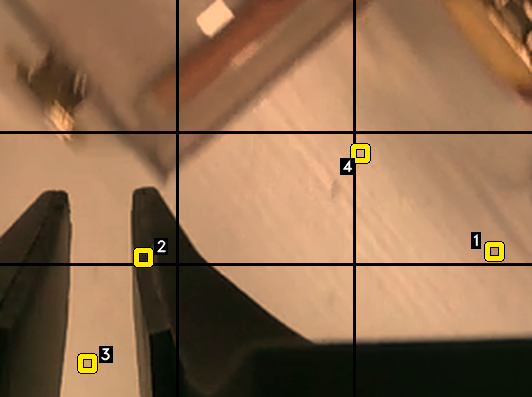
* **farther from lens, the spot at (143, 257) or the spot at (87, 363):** The spot at (87, 363)
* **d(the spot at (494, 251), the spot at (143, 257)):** 24 centimeters
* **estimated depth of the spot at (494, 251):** 33 centimeters
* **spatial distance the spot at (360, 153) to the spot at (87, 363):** 13 centimeters
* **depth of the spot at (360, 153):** 31 centimeters
